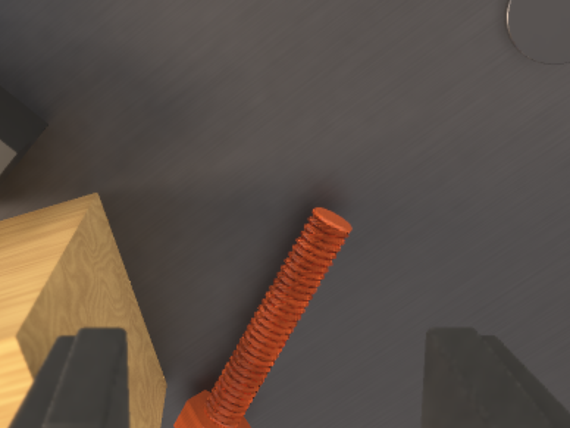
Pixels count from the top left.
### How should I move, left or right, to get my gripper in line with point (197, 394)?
Left for point (197, 394).

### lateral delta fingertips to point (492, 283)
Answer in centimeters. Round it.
6 centimeters right, roughly.

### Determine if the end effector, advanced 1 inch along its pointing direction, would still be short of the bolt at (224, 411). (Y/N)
Y

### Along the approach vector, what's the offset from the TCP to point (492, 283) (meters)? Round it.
0.07 meters more.

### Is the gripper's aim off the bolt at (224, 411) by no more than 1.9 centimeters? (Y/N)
N

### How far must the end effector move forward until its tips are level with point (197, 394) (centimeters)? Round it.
Approx. 7 centimeters.

